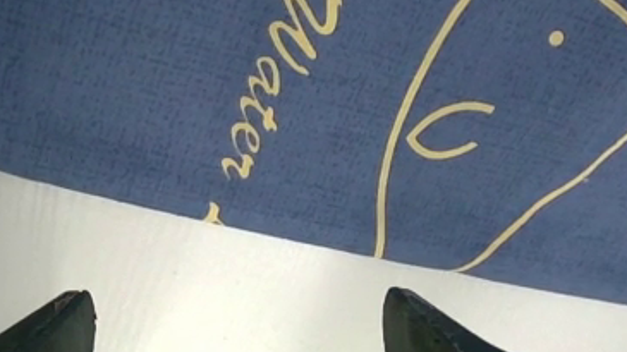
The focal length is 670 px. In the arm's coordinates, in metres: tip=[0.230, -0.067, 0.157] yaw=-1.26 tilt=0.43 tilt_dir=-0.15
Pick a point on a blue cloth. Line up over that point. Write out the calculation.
Blue cloth: at (426, 35)
Spot straight below the gripper: (169, 106)
Gap right in the image ≈ 0.108 m
Gap up in the image ≈ 0.023 m
Image right, in the arm's axes = (cos(yaw), sin(yaw)) = (cos(-1.26), sin(-1.26)) = (0.306, -0.952)
Image up, in the arm's axes = (-sin(yaw), cos(yaw)) = (0.952, 0.306)
Move = gap right × image right + gap up × image up = 0.108 × (0.306, -0.952) + 0.023 × (0.952, 0.306) = (0.055, -0.096) m
New position = tip + move = (0.230, -0.067) + (0.055, -0.096) = (0.285, -0.163) m
Distance to move = √(0.055² + (-0.096)²) = 0.111 m
Lined up already (within 0.02 m)? 0.111 ≥ 0.02, so no
